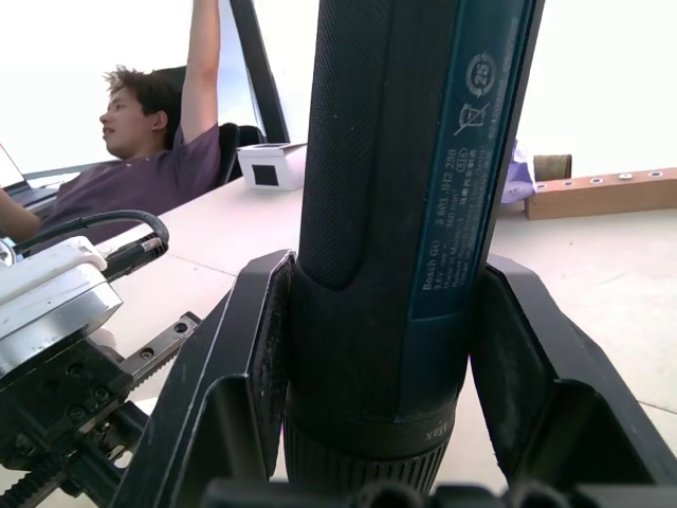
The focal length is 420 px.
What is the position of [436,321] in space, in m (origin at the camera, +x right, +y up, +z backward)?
(0.017, -0.012, -0.070)

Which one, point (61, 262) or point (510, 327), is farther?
point (61, 262)

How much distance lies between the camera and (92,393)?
0.153m

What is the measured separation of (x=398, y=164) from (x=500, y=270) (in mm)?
29

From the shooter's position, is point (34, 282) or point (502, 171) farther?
point (34, 282)

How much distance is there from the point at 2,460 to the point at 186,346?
143 mm

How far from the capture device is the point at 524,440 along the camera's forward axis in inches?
2.46

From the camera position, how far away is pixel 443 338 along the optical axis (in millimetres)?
72

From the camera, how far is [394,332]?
0.070m

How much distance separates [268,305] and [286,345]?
0.014m

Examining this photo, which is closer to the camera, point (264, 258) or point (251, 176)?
point (264, 258)

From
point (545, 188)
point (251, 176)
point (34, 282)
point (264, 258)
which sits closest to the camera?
point (264, 258)

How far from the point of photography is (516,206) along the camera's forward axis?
1.521 feet

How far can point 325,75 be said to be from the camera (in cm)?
6.5

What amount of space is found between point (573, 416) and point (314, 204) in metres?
0.051

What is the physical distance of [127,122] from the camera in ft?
3.033

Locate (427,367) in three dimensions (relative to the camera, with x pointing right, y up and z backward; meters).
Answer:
(0.016, -0.021, -0.074)

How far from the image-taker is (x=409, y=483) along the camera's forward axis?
0.083 metres

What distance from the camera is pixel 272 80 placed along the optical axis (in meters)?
0.926

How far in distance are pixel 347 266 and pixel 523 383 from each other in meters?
0.033

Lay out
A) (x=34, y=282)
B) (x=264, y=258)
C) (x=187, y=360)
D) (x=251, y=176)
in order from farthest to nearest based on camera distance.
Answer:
(x=251, y=176) > (x=34, y=282) > (x=264, y=258) > (x=187, y=360)

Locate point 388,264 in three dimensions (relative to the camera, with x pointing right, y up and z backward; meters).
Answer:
(0.008, -0.002, -0.066)
